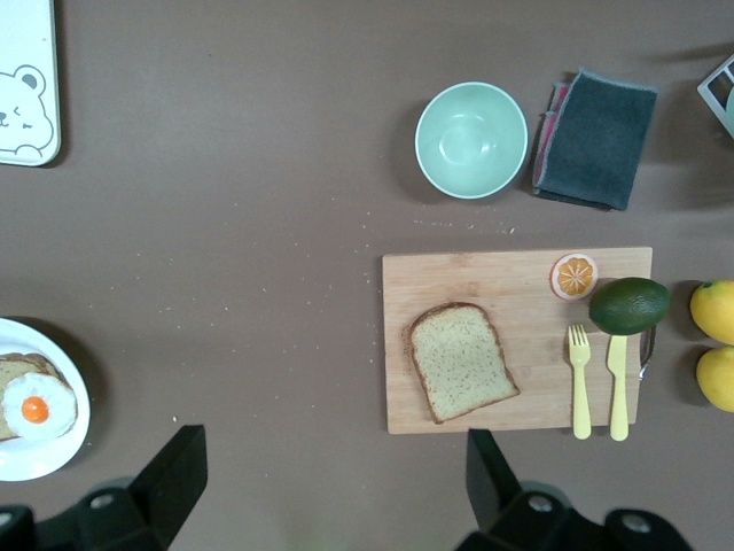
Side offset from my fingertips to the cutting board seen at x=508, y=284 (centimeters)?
right by 18.4 cm
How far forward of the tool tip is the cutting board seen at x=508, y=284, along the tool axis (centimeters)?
37.9 cm
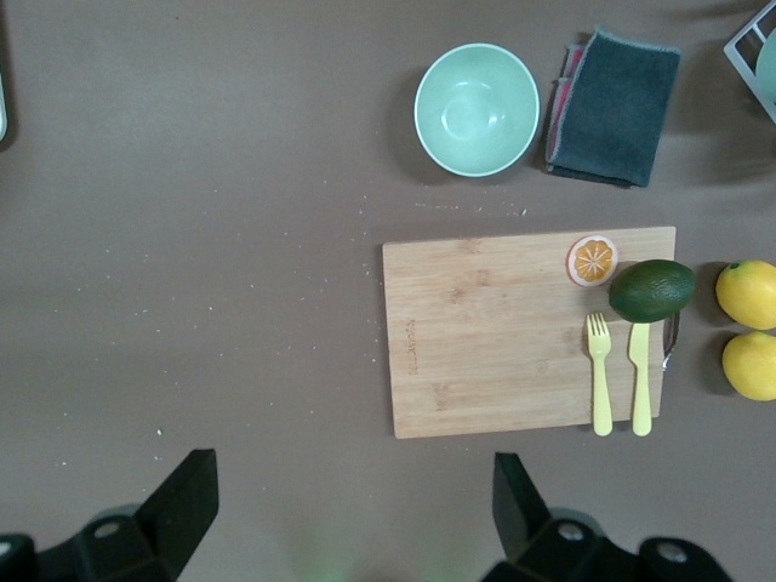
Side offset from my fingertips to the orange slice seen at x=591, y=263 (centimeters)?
right by 23.6 cm
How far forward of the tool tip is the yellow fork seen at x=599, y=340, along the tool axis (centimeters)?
36.4 cm
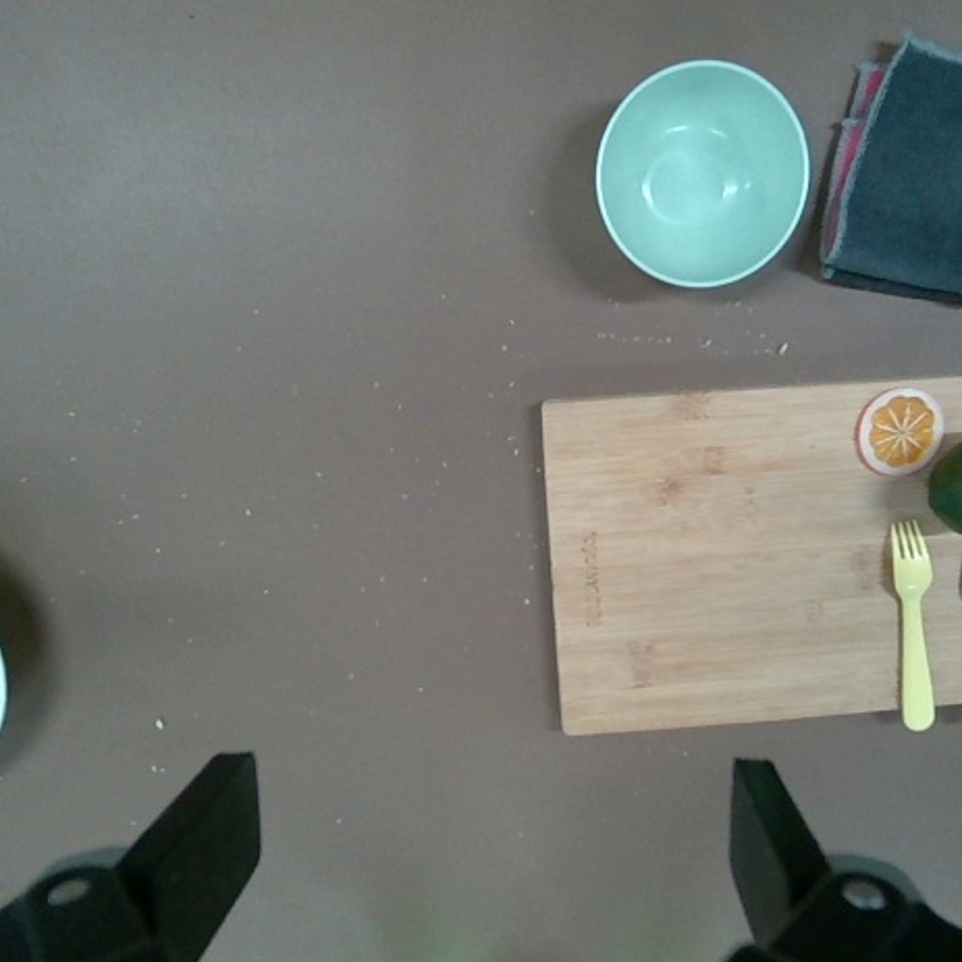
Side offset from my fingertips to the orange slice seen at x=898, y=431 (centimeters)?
right by 23.6 cm
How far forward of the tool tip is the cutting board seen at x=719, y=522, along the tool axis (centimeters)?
36.9 cm
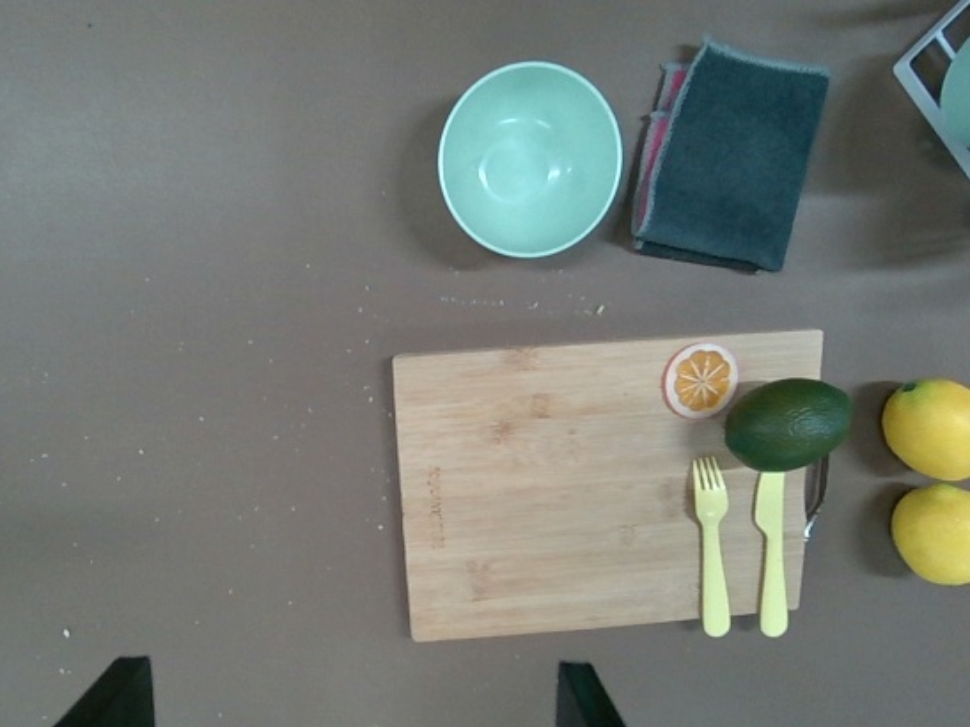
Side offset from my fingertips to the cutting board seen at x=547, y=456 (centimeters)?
right by 12.2 cm
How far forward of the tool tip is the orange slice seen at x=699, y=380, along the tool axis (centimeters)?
35.8 cm
